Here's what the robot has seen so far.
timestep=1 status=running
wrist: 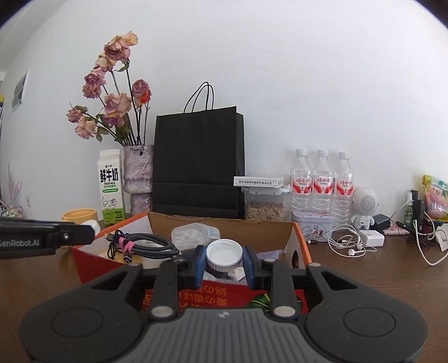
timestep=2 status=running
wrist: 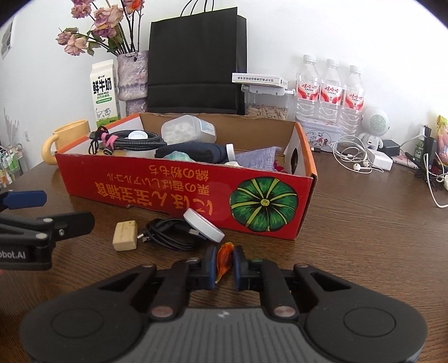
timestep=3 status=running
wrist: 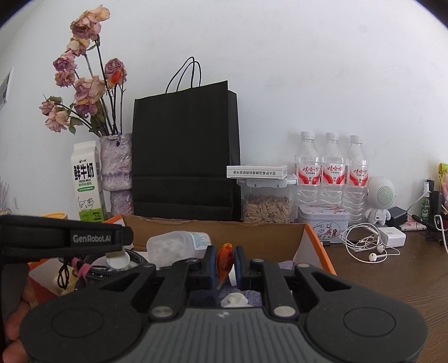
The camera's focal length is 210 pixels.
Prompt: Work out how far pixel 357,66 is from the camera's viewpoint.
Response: approx. 0.382 metres

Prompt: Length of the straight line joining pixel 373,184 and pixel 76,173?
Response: approx. 0.756 metres

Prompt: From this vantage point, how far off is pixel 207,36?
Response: approx. 0.457 metres

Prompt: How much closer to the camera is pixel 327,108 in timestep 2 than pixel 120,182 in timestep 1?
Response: 0.145 metres

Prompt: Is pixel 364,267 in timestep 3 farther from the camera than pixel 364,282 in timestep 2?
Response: yes

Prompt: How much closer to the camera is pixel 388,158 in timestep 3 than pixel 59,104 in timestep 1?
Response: 0.397 metres

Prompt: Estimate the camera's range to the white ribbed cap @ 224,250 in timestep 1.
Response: approx. 0.135 metres

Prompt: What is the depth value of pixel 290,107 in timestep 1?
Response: approx. 0.554 metres

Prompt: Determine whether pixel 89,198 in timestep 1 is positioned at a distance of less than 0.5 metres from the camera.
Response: no

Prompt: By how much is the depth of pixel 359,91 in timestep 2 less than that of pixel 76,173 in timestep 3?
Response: 0.061 metres

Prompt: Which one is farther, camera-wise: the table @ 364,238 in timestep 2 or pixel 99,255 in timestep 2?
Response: the table @ 364,238 in timestep 2

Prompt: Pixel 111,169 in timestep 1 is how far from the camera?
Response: approx. 0.566 metres

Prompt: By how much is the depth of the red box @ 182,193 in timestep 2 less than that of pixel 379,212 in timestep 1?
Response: 0.335 metres

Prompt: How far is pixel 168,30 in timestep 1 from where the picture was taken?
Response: approx. 0.595 metres

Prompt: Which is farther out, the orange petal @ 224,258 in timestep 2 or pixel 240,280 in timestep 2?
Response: the orange petal @ 224,258 in timestep 2

